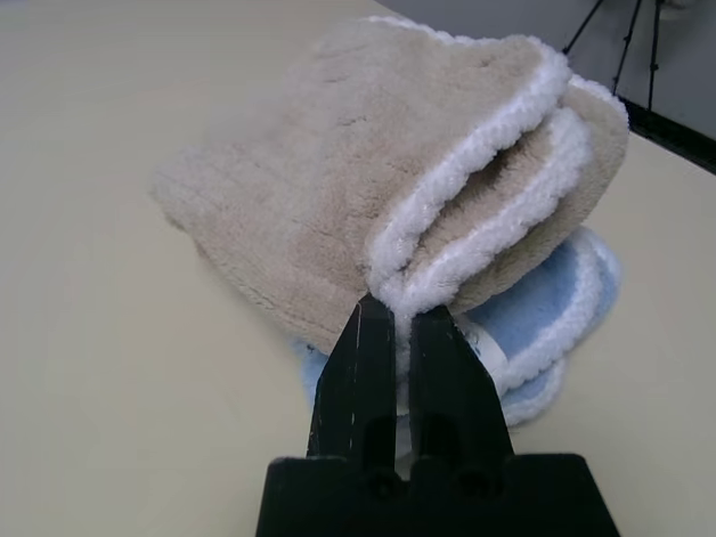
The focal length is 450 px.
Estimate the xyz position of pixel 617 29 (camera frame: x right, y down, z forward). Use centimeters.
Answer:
(114.3, -105.6, 199.0)

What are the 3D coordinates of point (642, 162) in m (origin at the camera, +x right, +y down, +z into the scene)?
(0.223, -0.083, 0.355)

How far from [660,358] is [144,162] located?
1.240ft

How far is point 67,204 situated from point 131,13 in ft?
1.896

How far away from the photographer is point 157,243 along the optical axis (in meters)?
0.289

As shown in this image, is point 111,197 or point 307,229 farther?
point 111,197

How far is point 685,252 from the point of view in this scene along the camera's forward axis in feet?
0.910

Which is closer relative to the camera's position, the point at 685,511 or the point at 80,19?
the point at 685,511

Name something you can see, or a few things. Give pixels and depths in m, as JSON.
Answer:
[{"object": "light-blue towel", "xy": [551, 315], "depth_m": 0.192}]

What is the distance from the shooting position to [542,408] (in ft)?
0.647

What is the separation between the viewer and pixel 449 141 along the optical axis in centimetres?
12.1

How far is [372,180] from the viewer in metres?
0.130

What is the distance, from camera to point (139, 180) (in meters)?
0.345

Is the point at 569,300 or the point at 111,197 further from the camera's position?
the point at 111,197

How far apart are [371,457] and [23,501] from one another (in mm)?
174

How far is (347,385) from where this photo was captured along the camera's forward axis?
0.088m

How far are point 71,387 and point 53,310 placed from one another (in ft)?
0.195

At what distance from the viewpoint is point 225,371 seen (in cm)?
21.8
